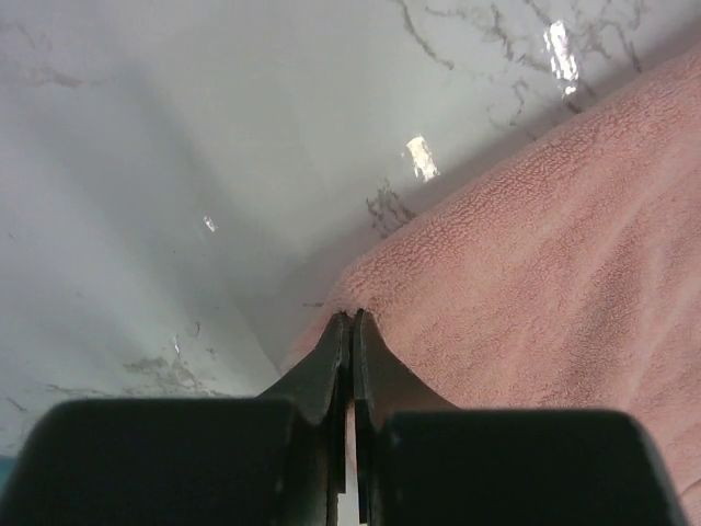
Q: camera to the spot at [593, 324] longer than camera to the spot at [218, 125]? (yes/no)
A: Yes
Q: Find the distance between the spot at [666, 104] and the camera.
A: 16.0 cm
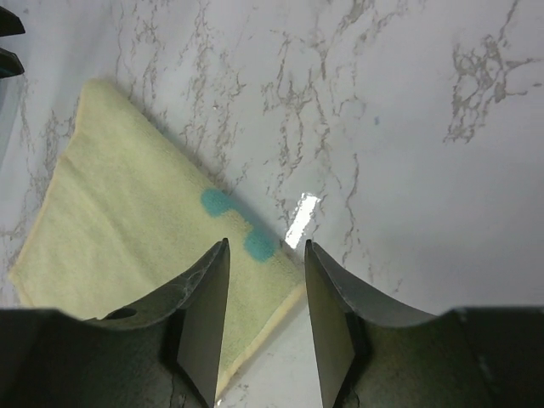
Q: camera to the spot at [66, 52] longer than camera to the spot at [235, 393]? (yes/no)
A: Yes
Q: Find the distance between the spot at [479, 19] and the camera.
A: 16.0 cm
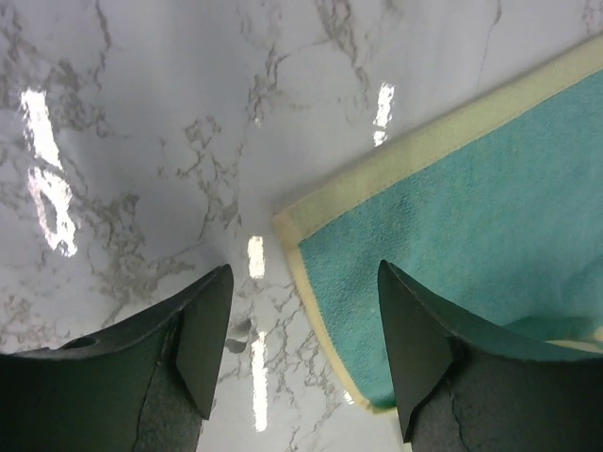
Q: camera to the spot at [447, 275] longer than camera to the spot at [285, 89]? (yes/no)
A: Yes
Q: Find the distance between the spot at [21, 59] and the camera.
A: 10.0 cm
